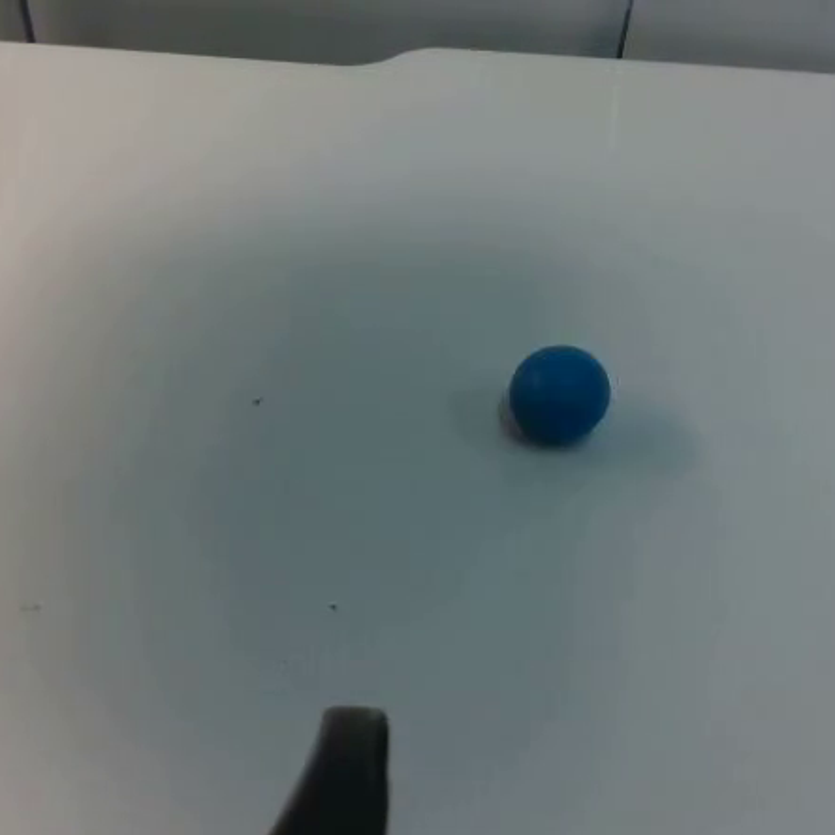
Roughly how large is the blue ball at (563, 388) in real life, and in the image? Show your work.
True span: about 4.5 cm
Opposite edges: (521, 432), (595, 357)
Span in the image = sqrt((595 - 521)^2 + (432 - 357)^2) = 105 px
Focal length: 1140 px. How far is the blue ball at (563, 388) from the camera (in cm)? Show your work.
Distance from the camera = focal length * true span / span in the image = 1140 * 4.5 / 105 = 48.9 cm
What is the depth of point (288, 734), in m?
0.421
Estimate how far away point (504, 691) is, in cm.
43.4
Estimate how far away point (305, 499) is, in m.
0.495
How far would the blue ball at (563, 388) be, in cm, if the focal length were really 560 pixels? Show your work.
Distance from the camera = focal length * true span / span in the image = 560 * 4.5 / 105 = 24.0 cm
